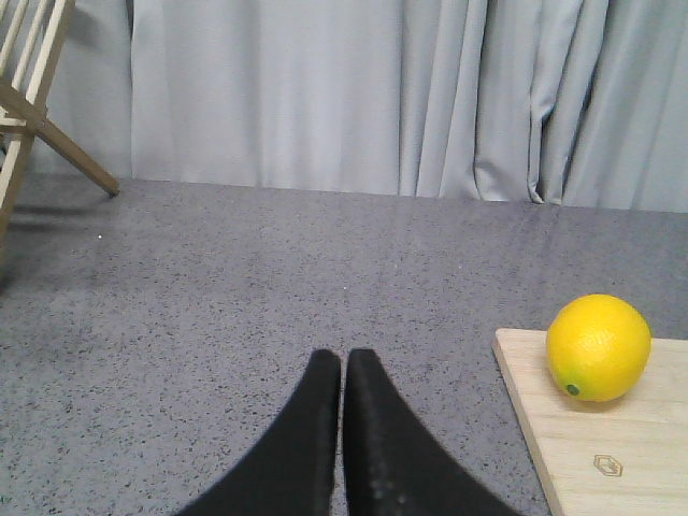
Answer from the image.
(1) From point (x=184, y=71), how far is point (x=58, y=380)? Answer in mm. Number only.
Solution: 408
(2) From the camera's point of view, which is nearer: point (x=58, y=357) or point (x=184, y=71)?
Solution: point (x=58, y=357)
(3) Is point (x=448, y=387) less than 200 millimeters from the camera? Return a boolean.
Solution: False
